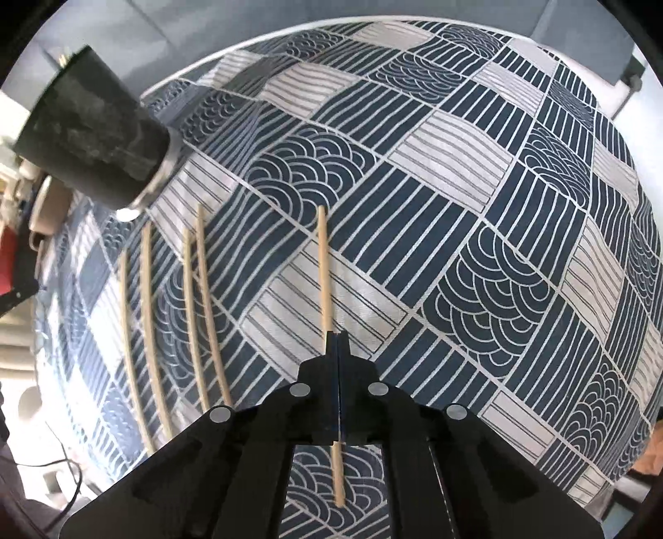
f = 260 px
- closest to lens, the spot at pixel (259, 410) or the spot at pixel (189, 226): The spot at pixel (259, 410).
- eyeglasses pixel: Not in view.
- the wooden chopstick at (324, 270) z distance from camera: 15.3 centimeters.
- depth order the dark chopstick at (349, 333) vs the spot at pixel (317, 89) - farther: Dark chopstick not found.
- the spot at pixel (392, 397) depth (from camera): 7.1 centimeters.
